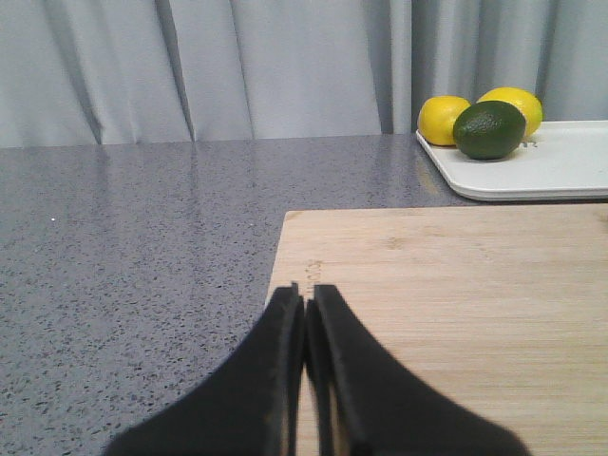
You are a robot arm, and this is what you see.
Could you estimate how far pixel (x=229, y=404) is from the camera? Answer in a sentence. Pixel (x=229, y=404) is at a depth of 6.6 centimetres.
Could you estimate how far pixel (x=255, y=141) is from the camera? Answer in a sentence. Pixel (x=255, y=141) is at a depth of 69.0 centimetres.
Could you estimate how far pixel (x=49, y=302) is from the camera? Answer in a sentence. Pixel (x=49, y=302) is at a depth of 30.0 centimetres.
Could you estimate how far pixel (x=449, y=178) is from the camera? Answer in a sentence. Pixel (x=449, y=178) is at a depth of 44.5 centimetres.
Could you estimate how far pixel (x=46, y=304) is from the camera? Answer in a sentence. Pixel (x=46, y=304) is at a depth of 29.8 centimetres.
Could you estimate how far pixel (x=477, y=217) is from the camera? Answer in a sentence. Pixel (x=477, y=217) is at a depth of 35.3 centimetres.
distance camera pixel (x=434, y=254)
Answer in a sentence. From the lens, pixel (x=434, y=254) is about 30.2 centimetres away.
